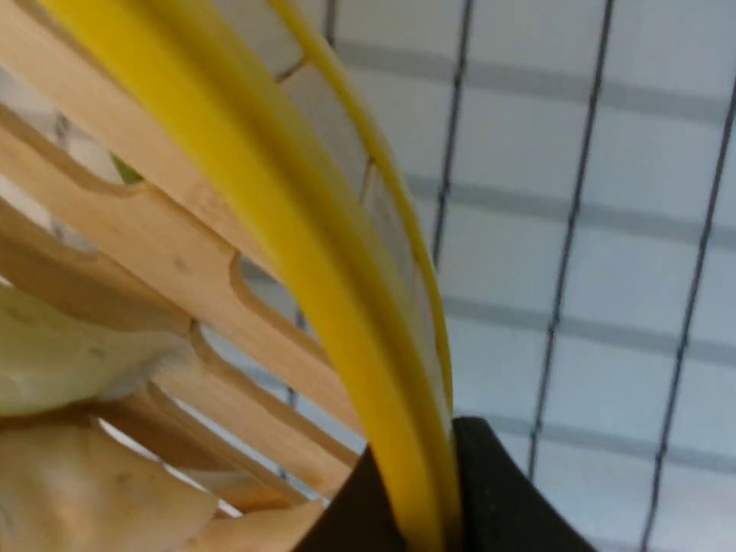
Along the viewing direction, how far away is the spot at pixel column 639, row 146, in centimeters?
about 22.9 cm
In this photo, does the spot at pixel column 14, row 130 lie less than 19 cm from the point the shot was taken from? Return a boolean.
true
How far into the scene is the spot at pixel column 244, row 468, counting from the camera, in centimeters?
about 12.6 cm
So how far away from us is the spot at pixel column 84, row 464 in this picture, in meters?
about 0.117 m
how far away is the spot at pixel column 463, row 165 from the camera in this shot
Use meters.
about 0.240 m
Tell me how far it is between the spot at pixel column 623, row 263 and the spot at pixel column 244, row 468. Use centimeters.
about 16.2 cm
